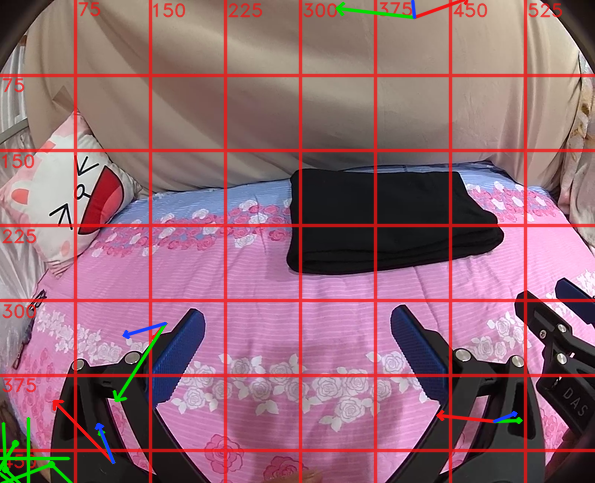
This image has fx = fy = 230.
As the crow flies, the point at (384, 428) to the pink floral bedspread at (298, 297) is 6.5 inches.
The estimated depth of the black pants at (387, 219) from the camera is 11.1 inches.
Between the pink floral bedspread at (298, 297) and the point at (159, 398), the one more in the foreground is the point at (159, 398).
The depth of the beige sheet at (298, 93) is 11.8 inches.
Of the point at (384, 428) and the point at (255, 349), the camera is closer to the point at (384, 428).
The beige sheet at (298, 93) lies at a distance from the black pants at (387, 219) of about 9.1 inches.
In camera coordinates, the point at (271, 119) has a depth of 13.7 inches.
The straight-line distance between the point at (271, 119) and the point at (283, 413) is 15.8 inches.
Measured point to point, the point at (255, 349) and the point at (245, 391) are 1.8 inches apart.
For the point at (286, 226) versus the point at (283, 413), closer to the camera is the point at (283, 413).
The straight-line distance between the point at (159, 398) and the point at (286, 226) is 12.5 inches.
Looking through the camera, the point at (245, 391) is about 6.8 inches away.
